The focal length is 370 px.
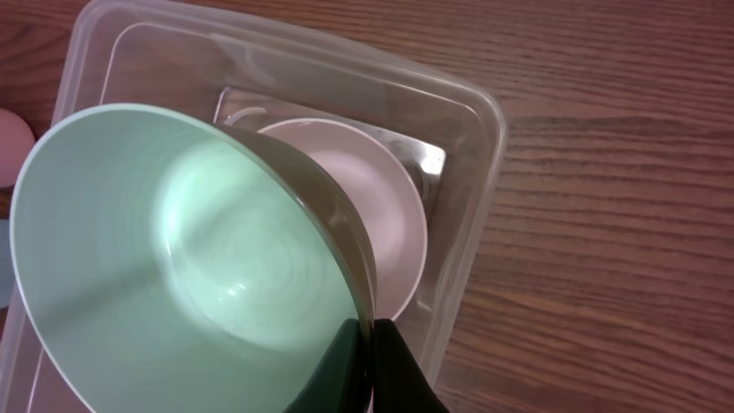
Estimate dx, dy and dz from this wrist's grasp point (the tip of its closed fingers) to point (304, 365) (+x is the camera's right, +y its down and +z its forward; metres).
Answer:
(-0.023, 0.029, 0.052)

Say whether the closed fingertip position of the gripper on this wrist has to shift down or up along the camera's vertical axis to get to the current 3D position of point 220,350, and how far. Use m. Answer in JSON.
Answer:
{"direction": "down", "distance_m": 0.025}

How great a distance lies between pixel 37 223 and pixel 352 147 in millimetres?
150

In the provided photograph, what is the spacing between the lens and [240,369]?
149 millimetres

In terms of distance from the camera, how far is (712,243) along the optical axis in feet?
0.705

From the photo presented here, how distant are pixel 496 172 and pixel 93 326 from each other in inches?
8.41

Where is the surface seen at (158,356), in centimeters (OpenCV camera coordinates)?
(-7.9, 5.8, 14.3)

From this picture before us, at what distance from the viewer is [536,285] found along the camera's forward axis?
0.753 ft

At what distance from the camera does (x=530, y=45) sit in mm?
224

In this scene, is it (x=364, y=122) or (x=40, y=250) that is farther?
(x=364, y=122)

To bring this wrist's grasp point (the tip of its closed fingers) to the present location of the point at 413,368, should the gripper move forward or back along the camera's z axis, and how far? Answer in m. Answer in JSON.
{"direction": "back", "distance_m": 0.028}

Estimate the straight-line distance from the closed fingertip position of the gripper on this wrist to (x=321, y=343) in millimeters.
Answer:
57

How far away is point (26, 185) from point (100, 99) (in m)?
0.078

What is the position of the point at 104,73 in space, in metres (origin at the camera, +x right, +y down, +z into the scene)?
(-0.118, -0.060, 0.168)

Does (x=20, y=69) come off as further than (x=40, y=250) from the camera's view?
Yes

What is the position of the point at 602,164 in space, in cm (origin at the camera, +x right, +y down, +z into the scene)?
(14.3, -2.4, 22.1)

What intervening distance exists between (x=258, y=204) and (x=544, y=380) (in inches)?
8.20

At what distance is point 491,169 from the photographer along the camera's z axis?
0.754 feet

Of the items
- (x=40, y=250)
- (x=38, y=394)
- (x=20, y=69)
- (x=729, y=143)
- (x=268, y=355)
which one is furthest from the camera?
(x=20, y=69)

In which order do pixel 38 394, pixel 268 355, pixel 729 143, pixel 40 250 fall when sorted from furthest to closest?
pixel 729 143
pixel 38 394
pixel 268 355
pixel 40 250

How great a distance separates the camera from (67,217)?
12.2 centimetres

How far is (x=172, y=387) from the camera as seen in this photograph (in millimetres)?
140

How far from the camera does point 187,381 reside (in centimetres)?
14.3

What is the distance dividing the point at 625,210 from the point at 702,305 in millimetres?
70

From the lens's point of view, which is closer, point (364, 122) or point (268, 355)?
point (268, 355)

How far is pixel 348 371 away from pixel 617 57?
245 millimetres

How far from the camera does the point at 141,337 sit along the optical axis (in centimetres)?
14.1
